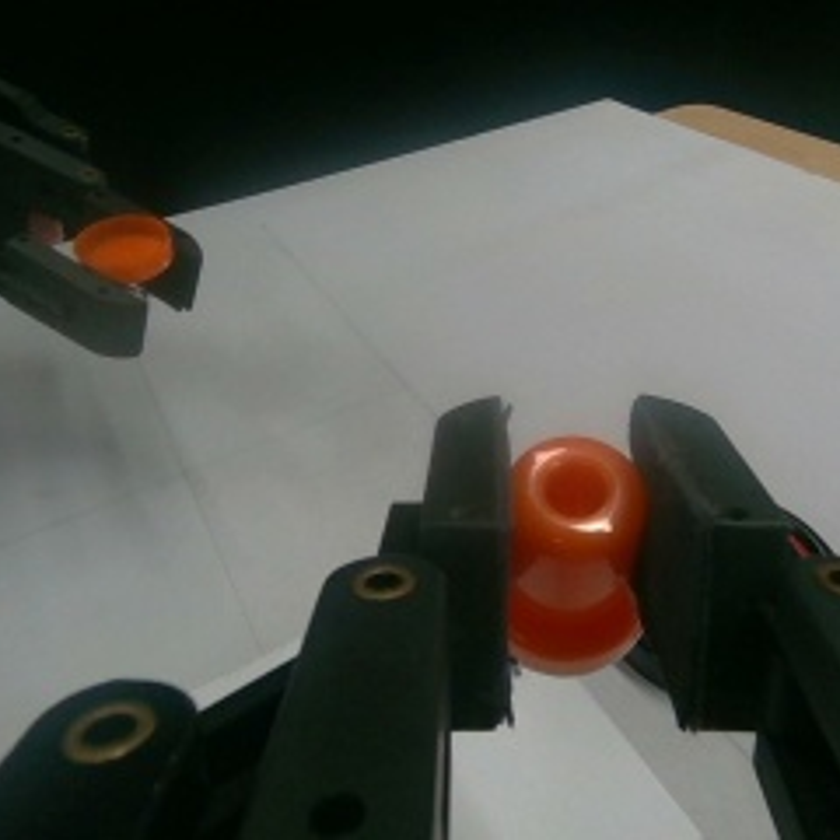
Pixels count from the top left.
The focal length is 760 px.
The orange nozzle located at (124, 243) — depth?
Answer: I'd say 22.0 cm.
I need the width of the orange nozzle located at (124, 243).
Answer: I'd put it at 2.7 cm.
